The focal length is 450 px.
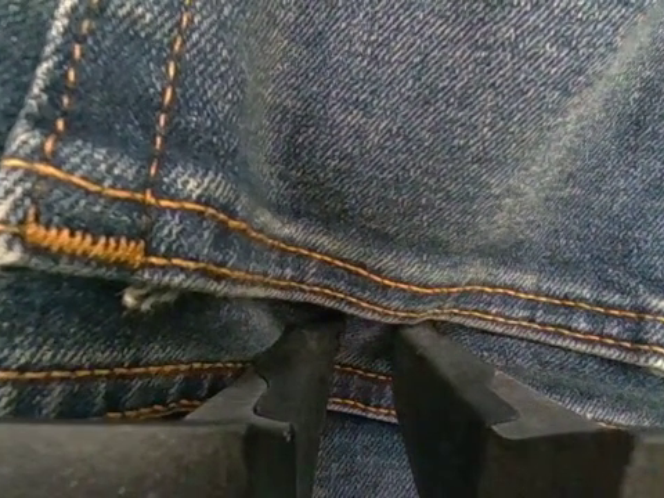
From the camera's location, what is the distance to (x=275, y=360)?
0.246 ft

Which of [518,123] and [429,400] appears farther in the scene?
[518,123]

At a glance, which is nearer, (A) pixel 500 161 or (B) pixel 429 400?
(B) pixel 429 400

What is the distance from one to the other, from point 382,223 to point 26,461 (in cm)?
7.5

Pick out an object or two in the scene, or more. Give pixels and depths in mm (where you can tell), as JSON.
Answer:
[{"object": "trousers", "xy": [357, 311]}, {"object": "denim", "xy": [352, 277], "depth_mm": 97}]

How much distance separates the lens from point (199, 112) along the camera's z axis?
0.070 metres

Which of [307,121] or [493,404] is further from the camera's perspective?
[307,121]

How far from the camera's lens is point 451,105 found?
0.091m

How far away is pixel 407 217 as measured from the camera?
0.097 meters

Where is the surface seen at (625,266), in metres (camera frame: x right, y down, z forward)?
(0.070, 0.004, 0.112)

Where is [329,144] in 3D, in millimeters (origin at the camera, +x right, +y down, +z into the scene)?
(-1, -20, 88)

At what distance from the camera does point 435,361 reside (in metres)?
0.076

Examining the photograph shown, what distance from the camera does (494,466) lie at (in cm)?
5.0

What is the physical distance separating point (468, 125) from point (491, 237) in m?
0.027

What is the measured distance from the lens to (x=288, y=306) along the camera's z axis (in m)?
0.095

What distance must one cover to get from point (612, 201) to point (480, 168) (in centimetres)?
3.7

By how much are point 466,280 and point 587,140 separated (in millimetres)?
41

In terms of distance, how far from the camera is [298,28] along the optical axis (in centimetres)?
8.1
